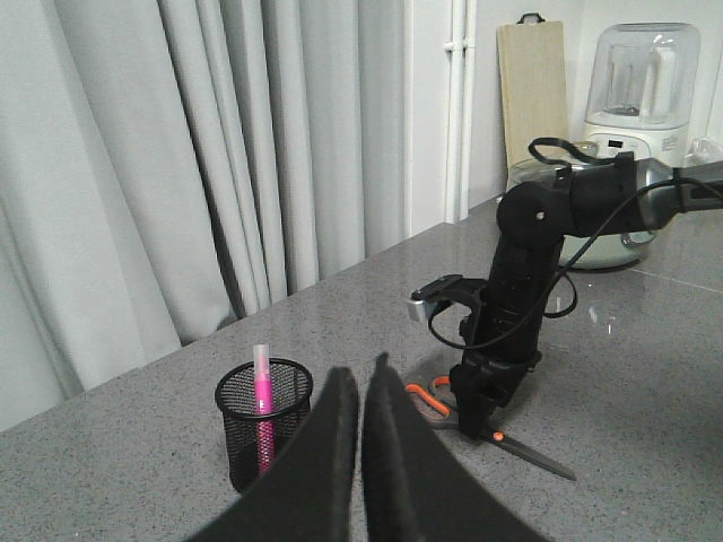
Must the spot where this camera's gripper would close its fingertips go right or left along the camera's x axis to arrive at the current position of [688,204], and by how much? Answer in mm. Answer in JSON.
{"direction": "right", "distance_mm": 236}

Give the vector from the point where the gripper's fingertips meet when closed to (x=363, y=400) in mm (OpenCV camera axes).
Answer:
(1, 123, 457)

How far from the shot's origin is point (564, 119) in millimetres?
1358

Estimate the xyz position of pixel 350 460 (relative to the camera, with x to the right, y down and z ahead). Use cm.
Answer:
(-0.2, 3.1, 8.1)

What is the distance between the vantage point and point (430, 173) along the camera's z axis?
1089mm

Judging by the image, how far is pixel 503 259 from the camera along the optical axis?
0.497m

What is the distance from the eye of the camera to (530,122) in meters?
1.240

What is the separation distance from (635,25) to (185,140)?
0.990 metres

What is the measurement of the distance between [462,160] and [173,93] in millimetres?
620

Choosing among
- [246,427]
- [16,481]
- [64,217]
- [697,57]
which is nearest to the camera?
[246,427]

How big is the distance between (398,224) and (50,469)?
68.4cm

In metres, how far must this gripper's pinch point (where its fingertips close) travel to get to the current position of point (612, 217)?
0.370

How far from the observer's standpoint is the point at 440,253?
101.1cm

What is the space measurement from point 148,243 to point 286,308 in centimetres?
22.0

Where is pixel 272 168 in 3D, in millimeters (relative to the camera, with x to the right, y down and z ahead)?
(-132, -118, 822)

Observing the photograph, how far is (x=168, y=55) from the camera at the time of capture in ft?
2.187

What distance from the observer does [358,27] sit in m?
0.873

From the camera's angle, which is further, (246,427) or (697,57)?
(697,57)

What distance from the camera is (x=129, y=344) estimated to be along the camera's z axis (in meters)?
0.687

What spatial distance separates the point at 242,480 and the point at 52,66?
1.418ft

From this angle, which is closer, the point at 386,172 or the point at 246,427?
the point at 246,427

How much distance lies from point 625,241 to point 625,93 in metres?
0.507

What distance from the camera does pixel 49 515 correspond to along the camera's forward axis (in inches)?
19.70

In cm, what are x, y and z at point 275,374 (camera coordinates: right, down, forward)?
(-8.5, 12.3, 54.5)

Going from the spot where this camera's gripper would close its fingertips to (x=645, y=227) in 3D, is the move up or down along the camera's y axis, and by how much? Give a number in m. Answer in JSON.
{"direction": "up", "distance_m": 0.049}

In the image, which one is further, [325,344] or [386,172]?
[386,172]

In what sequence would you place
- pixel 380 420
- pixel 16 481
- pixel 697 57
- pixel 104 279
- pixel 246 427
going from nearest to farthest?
pixel 380 420, pixel 246 427, pixel 16 481, pixel 104 279, pixel 697 57
